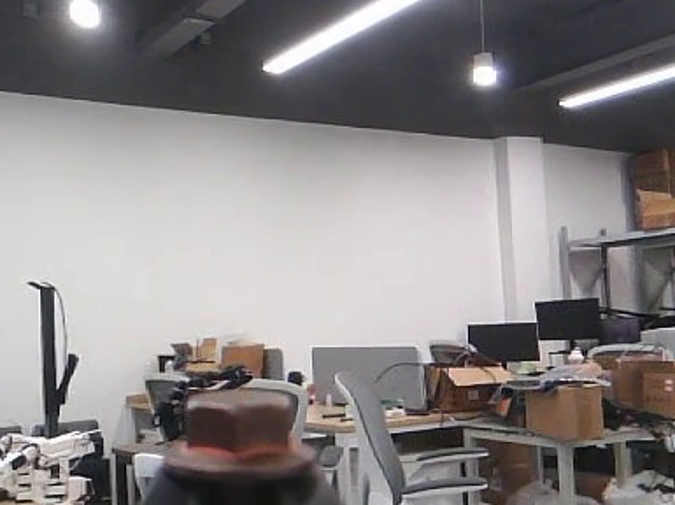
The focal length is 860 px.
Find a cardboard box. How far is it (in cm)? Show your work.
Location: (565, 412)
Edges: (565, 386), (565, 439)
Size in the image = 439 - 386 = 53 px
True size ≈ 20.6 cm
Distance from the camera = focal length × true size / size in the image = 860 × 20.6 / 53 = 334.3 cm
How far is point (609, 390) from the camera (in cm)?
369.1
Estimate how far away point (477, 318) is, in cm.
653.1
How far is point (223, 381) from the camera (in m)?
2.41
